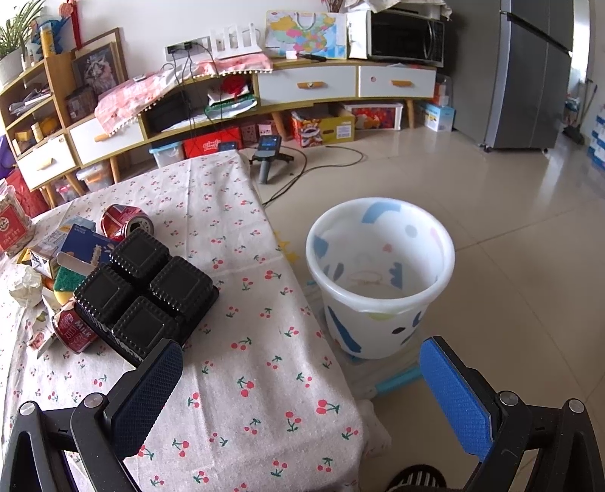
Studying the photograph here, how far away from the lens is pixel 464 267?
641mm

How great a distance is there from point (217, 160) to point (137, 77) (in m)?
0.994

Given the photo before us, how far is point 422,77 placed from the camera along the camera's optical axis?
1.148m

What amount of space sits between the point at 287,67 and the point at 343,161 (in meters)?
0.513

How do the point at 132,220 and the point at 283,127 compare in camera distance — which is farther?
the point at 283,127

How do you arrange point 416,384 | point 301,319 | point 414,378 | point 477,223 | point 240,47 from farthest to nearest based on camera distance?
point 240,47
point 477,223
point 416,384
point 414,378
point 301,319

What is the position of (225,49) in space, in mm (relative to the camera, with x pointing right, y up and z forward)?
(-378, 992, 1009)

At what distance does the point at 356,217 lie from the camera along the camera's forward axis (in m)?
0.391

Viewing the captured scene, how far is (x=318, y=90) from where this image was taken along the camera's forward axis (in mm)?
1114

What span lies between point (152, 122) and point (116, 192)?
78.8 centimetres

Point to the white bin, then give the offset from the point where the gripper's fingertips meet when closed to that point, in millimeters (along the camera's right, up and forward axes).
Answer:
(380, 276), offset (134, -5, 325)

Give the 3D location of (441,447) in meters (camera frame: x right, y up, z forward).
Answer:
(0.247, -0.345, 0.340)

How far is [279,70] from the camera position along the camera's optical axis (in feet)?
3.304

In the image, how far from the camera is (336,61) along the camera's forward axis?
107.1 cm

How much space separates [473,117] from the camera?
3.815ft

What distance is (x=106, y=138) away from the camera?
0.929m

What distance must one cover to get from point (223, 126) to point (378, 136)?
80.0cm

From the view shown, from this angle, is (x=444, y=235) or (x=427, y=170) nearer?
(x=444, y=235)
